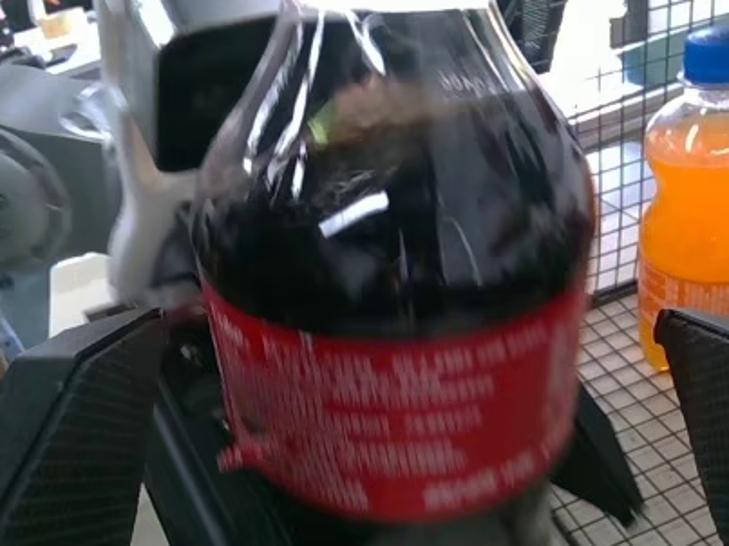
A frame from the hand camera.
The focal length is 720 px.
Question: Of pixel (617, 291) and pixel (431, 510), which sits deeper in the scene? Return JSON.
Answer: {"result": "pixel (617, 291)"}

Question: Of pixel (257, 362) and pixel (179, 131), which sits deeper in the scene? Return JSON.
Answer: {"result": "pixel (179, 131)"}

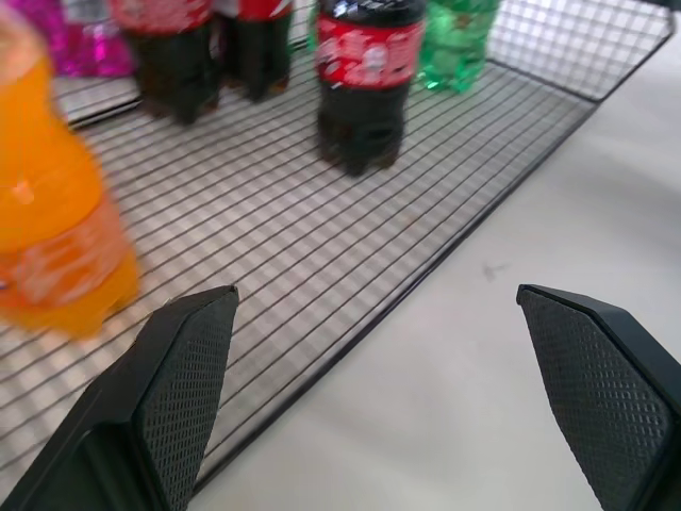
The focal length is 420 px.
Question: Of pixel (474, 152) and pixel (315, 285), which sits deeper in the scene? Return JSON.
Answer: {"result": "pixel (474, 152)"}

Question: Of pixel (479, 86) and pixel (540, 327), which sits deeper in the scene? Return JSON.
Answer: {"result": "pixel (479, 86)"}

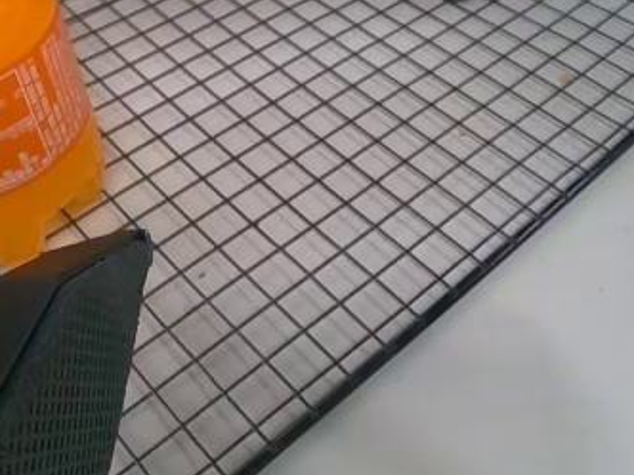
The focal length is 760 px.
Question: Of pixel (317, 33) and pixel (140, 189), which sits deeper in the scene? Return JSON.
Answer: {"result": "pixel (317, 33)"}

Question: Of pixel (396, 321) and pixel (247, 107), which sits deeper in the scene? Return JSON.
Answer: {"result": "pixel (247, 107)"}

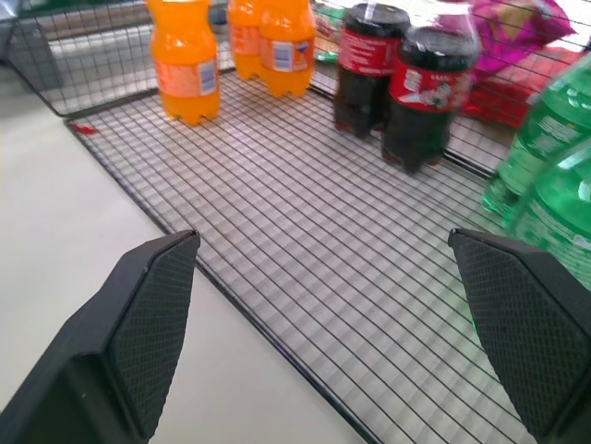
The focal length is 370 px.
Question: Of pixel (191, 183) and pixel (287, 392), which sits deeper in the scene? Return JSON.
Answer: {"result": "pixel (191, 183)"}

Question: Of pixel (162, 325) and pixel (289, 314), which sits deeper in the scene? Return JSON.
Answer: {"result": "pixel (289, 314)"}

